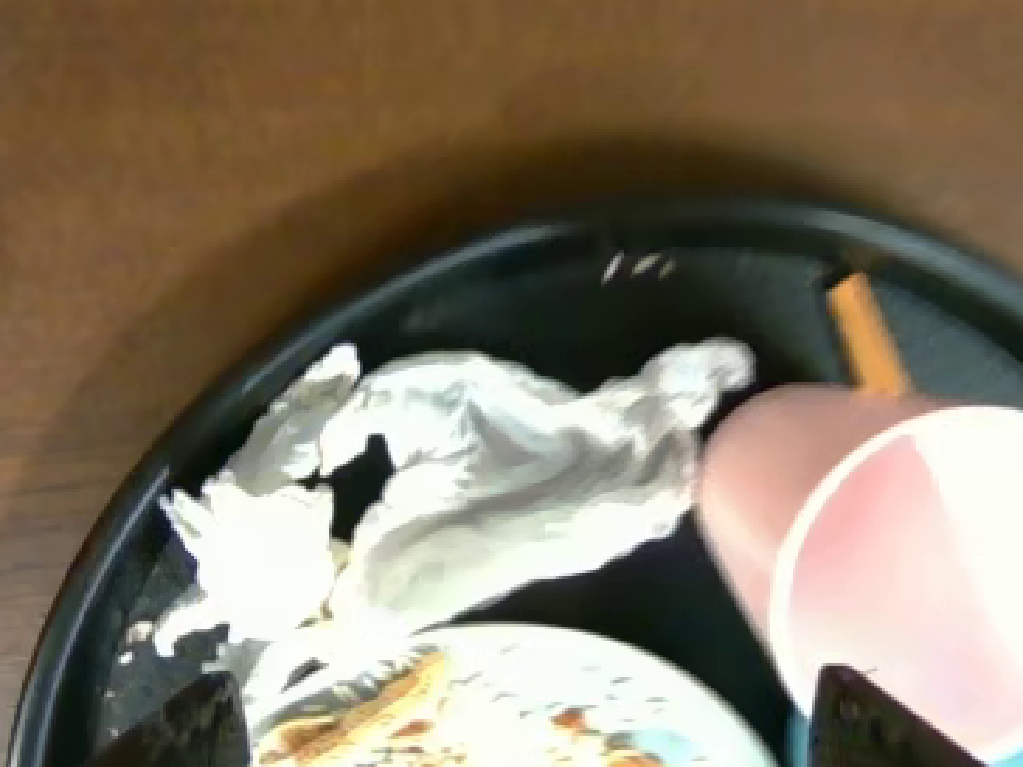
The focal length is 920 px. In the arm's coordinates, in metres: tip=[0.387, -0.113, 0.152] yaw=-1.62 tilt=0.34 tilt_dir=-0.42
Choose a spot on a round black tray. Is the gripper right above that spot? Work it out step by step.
Round black tray: pixel (732, 265)
Spot straight below the gripper: (461, 448)
Error right in the image ≈ 0.074 m
Error up in the image ≈ 0.048 m
Image right, in the arm's axes = (cos(yaw), sin(yaw)) = (cos(-1.62), sin(-1.62)) = (-0.049, -0.999)
Image up, in the arm's axes = (-sin(yaw), cos(yaw)) = (0.999, -0.049)
Move = error right × image right + error up × image up = 0.074 × (-0.049, -0.999) + 0.048 × (0.999, -0.049) = (0.044, -0.076) m
Goal = tip + move = (0.387, -0.113) + (0.044, -0.076) = (0.431, -0.189) m
Distance to move = √(0.044² + (-0.076)²) = 0.088 m
Lined up (within 0.02 m)? 0.088 ≥ 0.02, so no
